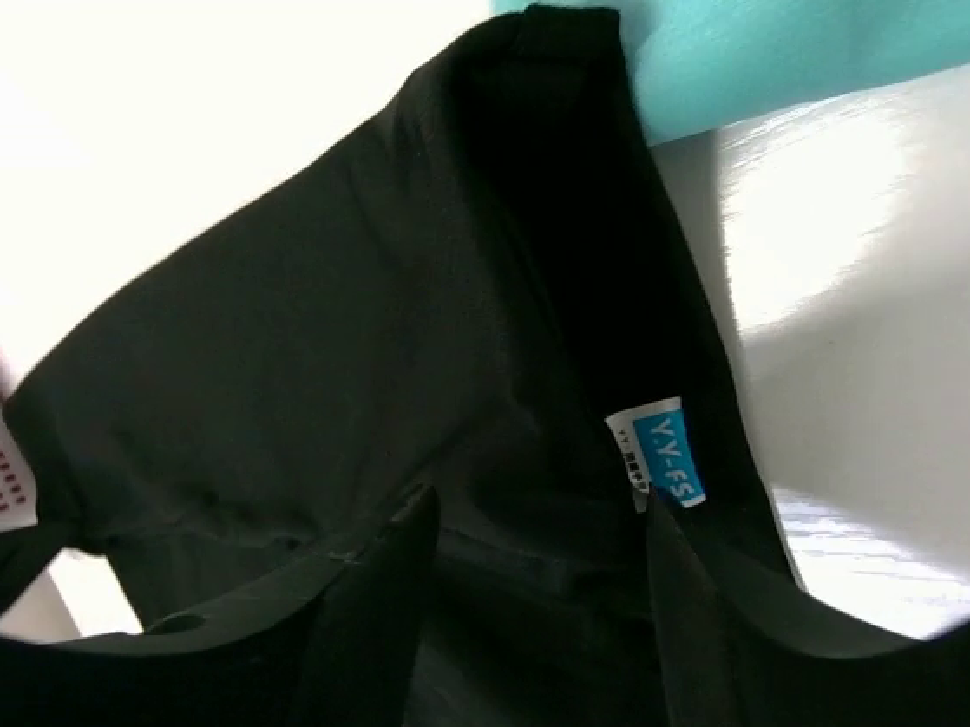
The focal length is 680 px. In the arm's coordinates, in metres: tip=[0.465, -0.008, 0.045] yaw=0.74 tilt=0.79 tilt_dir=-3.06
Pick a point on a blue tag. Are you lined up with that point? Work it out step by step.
Blue tag: at (660, 455)
Going straight down, the gripper lands at: (569, 481)
Offset right in the picture: about 0.018 m
Offset up in the picture: about 0.008 m
Picture right, in the arm's axes = (cos(yaw), sin(yaw)) = (cos(0.74), sin(0.74)) = (0.738, 0.674)
Picture up, in the arm's axes = (-sin(yaw), cos(yaw)) = (-0.674, 0.738)
Move = offset right * picture right + offset up * picture up = 0.018 * (0.738, 0.674) + 0.008 * (-0.674, 0.738) = (0.008, 0.018) m
New position = tip + move = (0.465, -0.008) + (0.008, 0.018) = (0.473, 0.010) m
Distance to move = sqrt(0.008^2 + 0.018^2) = 0.01970 m
Lined up (within 0.02 m)? 0.01970 < 0.02, so yes
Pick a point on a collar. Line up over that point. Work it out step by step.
Collar: at (570, 261)
Going straight down, the gripper lands at: (569, 481)
Offset right in the picture: about -0.003 m
Offset up in the picture: about 0.049 m
Picture right, in the arm's axes = (cos(yaw), sin(yaw)) = (cos(0.74), sin(0.74)) = (0.738, 0.674)
Picture up, in the arm's axes = (-sin(yaw), cos(yaw)) = (-0.674, 0.738)
Move = offset right * picture right + offset up * picture up = -0.003 * (0.738, 0.674) + 0.049 * (-0.674, 0.738) = (-0.035, 0.034) m
New position = tip + move = (0.465, -0.008) + (-0.035, 0.034) = (0.430, 0.026) m
Distance to move = sqrt((-0.035)^2 + 0.034^2) = 0.049 m
Lined up already (within 0.02 m)? 0.049 >= 0.02, so no
